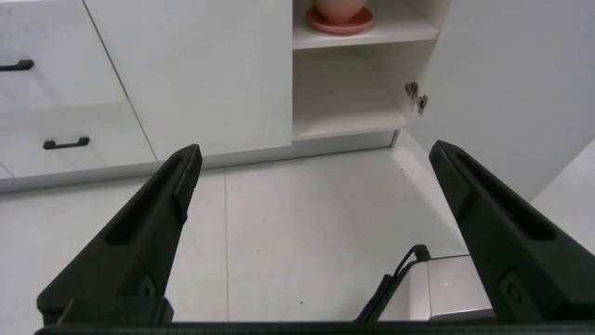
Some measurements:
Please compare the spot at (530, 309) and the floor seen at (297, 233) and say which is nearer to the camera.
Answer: spot at (530, 309)
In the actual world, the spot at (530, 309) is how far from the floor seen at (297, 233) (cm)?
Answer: 75.9
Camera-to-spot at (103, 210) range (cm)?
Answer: 86.2
